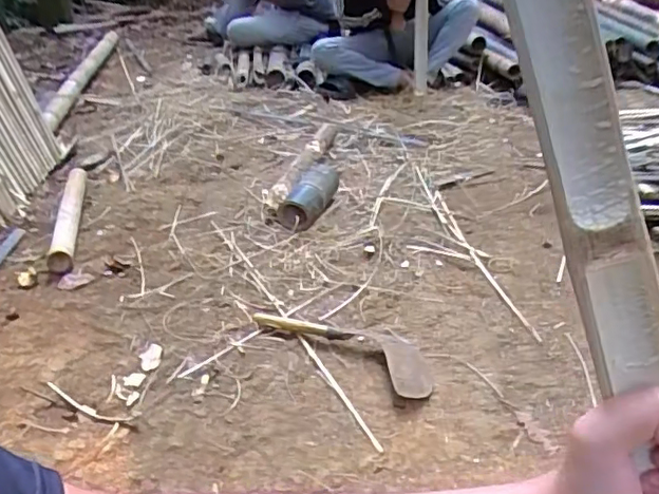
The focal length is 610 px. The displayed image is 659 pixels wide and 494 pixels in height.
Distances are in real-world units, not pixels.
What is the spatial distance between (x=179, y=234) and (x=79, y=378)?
0.55 m

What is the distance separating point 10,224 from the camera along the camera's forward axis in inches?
68.65

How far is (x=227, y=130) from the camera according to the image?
242.7 cm

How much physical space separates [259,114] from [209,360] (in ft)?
4.88

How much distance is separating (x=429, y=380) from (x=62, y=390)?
673 millimetres

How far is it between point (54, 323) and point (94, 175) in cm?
91.6

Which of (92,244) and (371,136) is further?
(371,136)

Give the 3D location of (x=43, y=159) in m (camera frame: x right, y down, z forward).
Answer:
(-1.008, -0.307, 2.147)

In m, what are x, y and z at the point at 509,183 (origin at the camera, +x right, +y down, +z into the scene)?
(0.544, -0.193, 1.837)

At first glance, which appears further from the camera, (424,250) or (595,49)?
(424,250)

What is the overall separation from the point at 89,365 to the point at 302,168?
92.1 centimetres

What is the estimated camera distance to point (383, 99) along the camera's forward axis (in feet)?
8.10

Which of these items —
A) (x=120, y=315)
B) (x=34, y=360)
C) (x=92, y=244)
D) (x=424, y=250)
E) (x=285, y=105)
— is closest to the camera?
(x=34, y=360)

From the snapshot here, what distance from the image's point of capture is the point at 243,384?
1125 mm

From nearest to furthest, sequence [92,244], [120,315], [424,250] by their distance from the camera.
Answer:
1. [120,315]
2. [424,250]
3. [92,244]

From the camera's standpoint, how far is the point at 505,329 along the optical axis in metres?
1.24

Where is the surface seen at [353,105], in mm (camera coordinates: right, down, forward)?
(96, -576, 2466)

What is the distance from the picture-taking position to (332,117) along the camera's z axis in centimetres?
246.0

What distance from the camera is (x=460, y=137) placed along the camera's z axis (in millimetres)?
2155

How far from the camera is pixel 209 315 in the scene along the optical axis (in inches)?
51.71

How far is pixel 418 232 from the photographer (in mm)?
1600

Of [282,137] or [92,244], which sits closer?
[92,244]

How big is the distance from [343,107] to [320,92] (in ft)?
0.96
